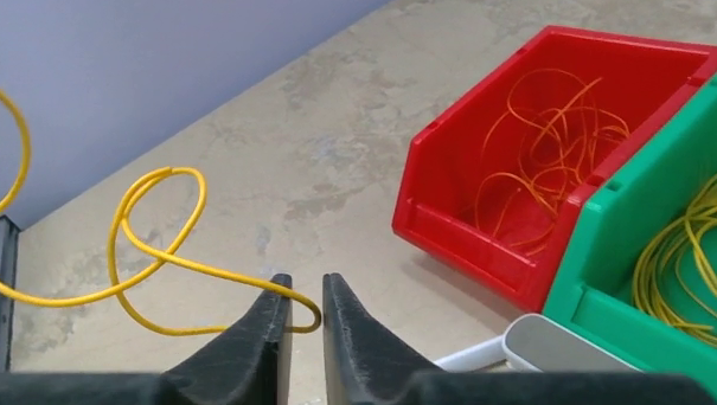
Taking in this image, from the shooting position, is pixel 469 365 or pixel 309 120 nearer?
pixel 469 365

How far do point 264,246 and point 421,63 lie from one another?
0.894ft

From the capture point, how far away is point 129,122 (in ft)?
2.197

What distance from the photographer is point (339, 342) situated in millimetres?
91

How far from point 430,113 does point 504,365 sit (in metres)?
0.269

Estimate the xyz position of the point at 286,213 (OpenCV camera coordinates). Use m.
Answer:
(-0.066, 0.010, 0.460)

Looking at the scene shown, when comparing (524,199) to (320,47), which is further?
(320,47)

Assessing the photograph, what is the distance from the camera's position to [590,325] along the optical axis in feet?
0.846

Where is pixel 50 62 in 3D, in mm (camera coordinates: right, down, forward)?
(-370, -169, 592)

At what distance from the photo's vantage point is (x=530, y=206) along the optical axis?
0.371 m

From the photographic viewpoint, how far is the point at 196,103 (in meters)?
0.701

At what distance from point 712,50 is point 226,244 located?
14.62 inches

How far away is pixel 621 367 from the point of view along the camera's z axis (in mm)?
238

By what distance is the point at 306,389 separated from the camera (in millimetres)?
325

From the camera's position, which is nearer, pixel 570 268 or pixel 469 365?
pixel 570 268

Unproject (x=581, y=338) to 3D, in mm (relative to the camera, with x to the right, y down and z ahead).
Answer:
(108, 66, 256)

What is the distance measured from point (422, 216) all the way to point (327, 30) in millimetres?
483

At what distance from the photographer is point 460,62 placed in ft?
1.791

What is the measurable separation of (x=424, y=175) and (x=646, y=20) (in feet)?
0.956

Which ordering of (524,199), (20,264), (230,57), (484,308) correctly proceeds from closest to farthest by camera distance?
(484,308) → (524,199) → (20,264) → (230,57)

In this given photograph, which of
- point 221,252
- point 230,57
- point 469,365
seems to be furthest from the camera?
point 230,57

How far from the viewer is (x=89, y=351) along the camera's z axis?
41.6 cm

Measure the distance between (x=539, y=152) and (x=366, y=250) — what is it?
0.147 m
